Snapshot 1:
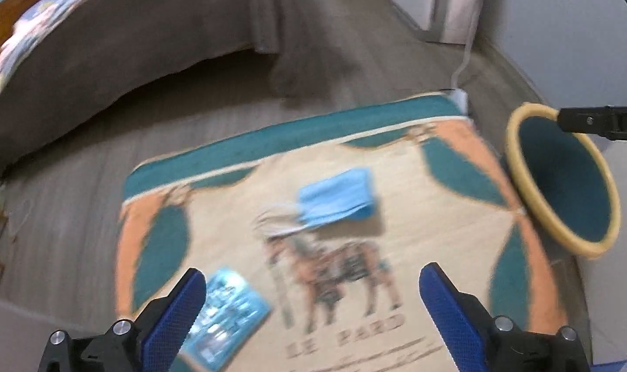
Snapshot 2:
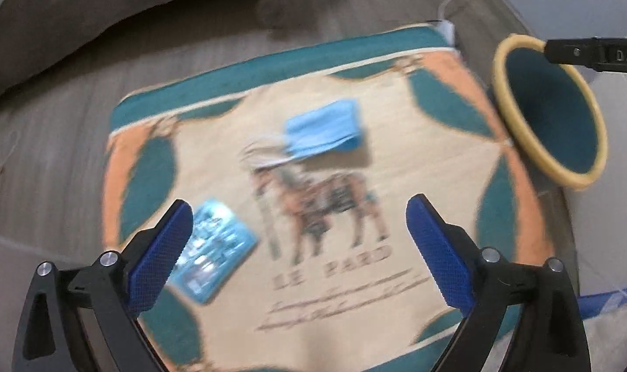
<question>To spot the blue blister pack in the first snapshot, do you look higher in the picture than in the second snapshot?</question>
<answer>no</answer>
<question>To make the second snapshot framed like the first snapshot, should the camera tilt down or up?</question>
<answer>up</answer>
